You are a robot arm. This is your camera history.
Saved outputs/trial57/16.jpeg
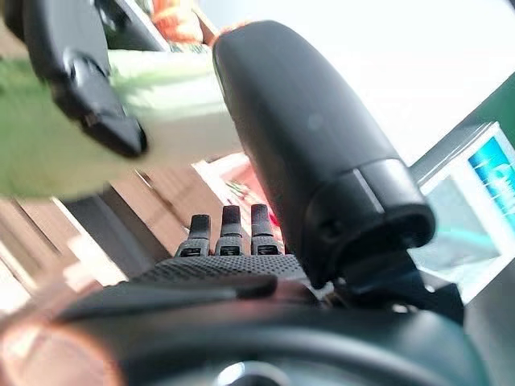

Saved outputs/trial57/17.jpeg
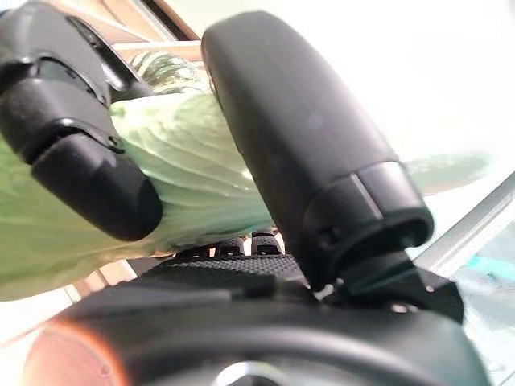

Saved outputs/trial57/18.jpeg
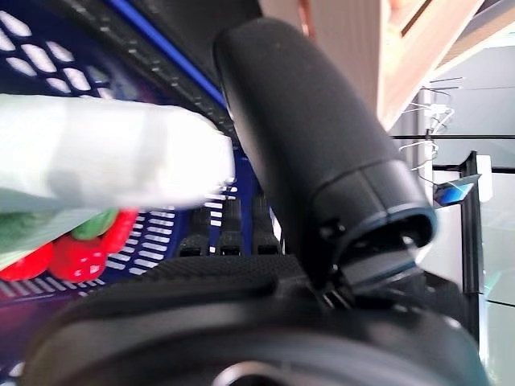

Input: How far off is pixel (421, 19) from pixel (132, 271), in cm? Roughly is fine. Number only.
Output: 54
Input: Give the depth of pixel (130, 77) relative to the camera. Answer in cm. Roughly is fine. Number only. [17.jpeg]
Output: 16
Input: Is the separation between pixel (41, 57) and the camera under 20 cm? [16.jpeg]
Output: Yes.
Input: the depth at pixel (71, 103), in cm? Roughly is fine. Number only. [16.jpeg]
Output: 14
